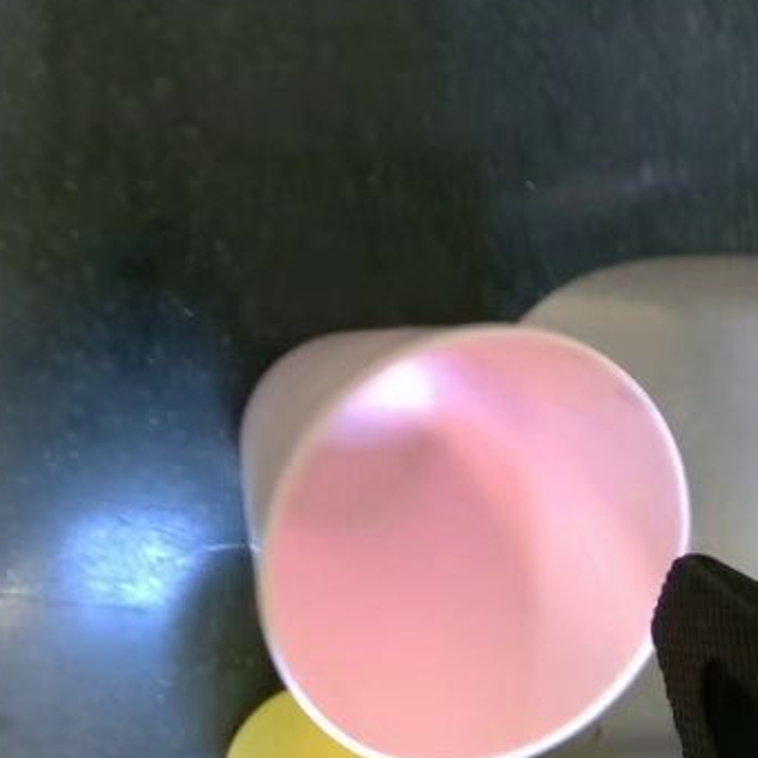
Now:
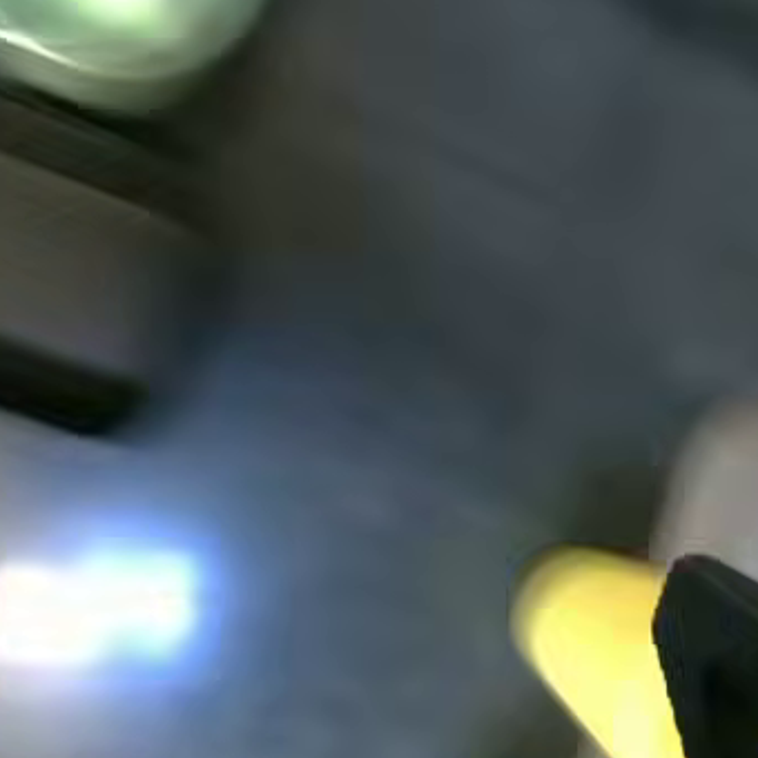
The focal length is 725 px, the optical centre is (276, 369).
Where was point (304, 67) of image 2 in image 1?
out of view
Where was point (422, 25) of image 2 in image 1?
out of view
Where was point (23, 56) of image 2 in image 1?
out of view
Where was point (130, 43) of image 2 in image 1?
out of view
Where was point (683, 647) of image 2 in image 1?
on the gripper
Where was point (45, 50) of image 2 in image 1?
out of view
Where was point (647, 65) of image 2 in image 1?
out of view
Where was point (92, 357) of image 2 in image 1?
out of view
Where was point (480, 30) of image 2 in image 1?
out of view
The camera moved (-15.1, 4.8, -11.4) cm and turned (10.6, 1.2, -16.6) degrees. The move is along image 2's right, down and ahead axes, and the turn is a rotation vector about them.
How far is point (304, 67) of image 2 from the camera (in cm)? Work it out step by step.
In image 1: out of view, so can't triangulate
Depth by eye ≈ 27.4 cm
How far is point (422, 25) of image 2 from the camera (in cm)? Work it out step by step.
In image 1: out of view, so can't triangulate
Depth by eye ≈ 28.5 cm
